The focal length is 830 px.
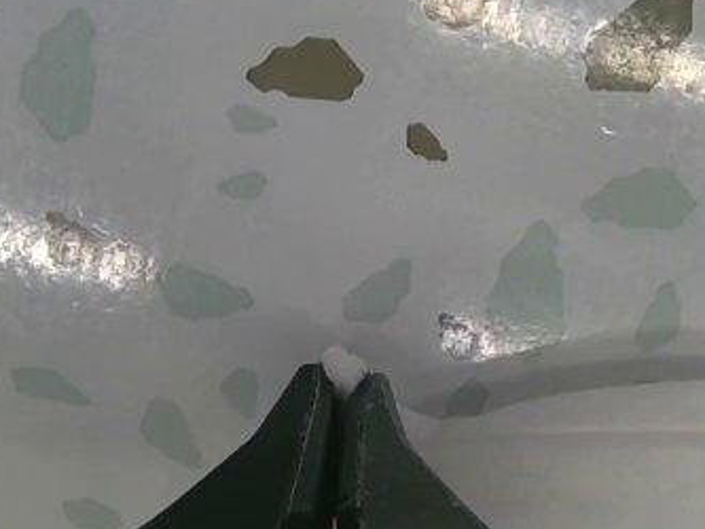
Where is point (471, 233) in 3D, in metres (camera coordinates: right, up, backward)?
(0.022, 0.006, -0.150)

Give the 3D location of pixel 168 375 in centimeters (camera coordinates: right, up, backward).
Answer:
(-3.4, -2.1, -15.7)

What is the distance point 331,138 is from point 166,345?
0.049m

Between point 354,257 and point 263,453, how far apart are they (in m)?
0.056

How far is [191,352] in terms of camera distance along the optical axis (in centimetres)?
15.6

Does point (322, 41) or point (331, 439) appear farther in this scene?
point (322, 41)

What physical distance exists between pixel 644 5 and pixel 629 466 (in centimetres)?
9.0

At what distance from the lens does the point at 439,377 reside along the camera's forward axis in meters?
0.158

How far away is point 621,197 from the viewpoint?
0.488 ft

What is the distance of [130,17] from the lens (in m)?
0.138

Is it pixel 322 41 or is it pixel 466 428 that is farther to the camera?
pixel 466 428

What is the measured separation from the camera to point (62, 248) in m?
0.149

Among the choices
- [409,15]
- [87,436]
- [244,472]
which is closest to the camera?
[244,472]

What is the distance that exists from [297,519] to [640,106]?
99mm

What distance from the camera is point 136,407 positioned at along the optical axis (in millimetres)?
159

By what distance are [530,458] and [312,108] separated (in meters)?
0.081

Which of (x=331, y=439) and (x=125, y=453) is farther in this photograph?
(x=125, y=453)

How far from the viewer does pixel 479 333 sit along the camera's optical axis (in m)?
0.156

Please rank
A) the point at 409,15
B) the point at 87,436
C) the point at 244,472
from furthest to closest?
the point at 87,436 → the point at 409,15 → the point at 244,472

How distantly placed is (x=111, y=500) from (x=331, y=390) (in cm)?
6.2

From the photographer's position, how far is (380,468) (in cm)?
9.6

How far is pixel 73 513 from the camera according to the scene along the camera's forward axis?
0.541 feet

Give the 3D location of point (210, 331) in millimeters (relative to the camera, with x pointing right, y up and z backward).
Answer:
(-26, -12, -154)
